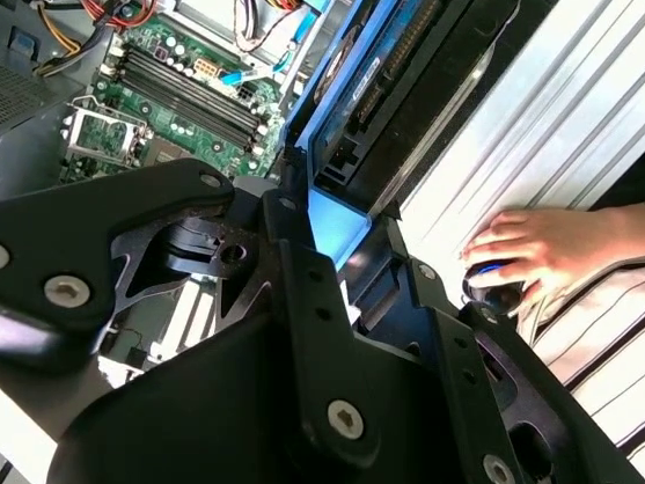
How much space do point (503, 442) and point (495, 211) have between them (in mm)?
462

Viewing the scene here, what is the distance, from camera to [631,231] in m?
0.490

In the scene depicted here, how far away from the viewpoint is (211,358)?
0.234 feet

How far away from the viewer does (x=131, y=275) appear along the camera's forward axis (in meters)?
0.094

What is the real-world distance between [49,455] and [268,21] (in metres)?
0.403

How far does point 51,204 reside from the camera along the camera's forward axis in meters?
0.077

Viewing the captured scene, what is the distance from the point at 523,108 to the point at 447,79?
358 millimetres

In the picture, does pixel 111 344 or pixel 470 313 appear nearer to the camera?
pixel 470 313

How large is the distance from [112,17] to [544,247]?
44.9 cm

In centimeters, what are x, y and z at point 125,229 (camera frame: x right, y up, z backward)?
(-3.5, 0.2, -8.1)

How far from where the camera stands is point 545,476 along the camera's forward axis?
91 millimetres

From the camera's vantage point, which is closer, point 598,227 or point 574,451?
point 574,451

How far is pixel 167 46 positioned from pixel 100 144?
12.3 cm

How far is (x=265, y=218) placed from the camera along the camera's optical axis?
11.0cm

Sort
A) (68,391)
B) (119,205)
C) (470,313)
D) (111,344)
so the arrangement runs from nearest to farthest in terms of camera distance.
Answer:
(68,391)
(119,205)
(470,313)
(111,344)

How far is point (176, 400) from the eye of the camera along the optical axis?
0.063 meters

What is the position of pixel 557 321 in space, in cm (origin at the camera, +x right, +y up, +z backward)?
(36.1, -12.2, -71.4)

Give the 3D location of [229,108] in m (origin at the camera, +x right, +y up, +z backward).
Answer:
(-0.087, 0.125, -0.422)

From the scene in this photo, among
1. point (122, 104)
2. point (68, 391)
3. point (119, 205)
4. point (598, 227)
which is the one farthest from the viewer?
point (598, 227)

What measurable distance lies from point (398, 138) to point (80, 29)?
1.264 feet

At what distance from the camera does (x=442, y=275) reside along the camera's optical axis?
55.0 cm

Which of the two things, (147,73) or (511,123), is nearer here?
(147,73)

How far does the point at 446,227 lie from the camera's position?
1.693 feet
